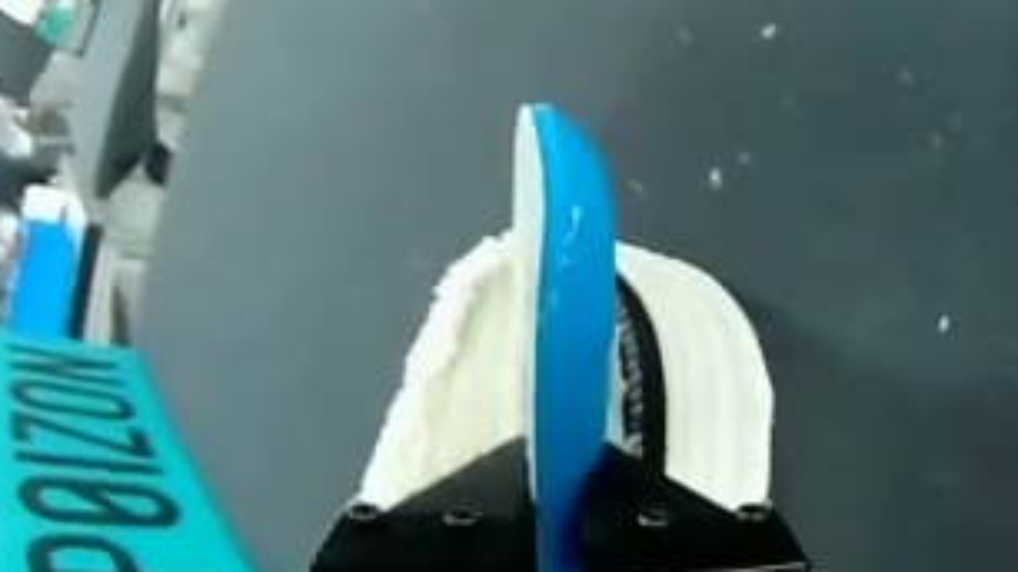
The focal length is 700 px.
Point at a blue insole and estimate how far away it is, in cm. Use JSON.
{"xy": [567, 297], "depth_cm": 10.4}
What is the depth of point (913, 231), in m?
0.146
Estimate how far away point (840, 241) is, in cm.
15.9
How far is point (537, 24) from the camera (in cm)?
25.6
